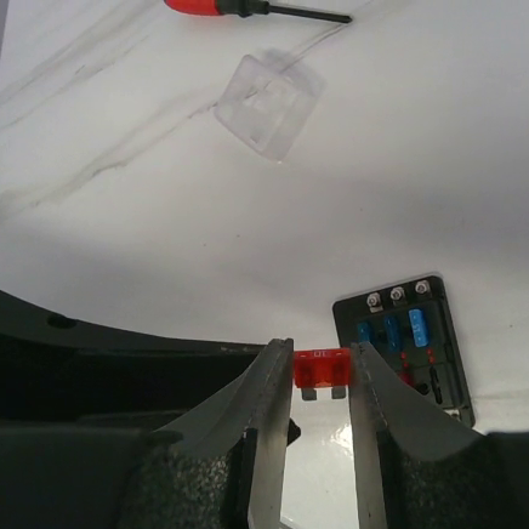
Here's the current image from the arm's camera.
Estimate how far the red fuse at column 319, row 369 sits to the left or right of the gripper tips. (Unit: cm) right: 0.3
